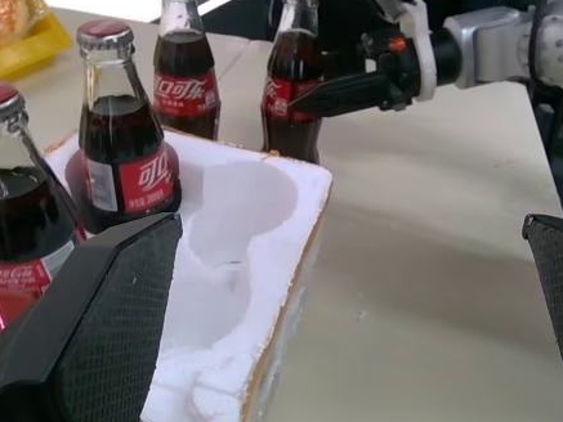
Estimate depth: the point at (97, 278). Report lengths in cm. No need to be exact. Maybe 7 cm.
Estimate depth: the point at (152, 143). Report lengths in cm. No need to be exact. Maybe 30 cm.
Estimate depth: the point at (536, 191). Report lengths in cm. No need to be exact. Maybe 49 cm.
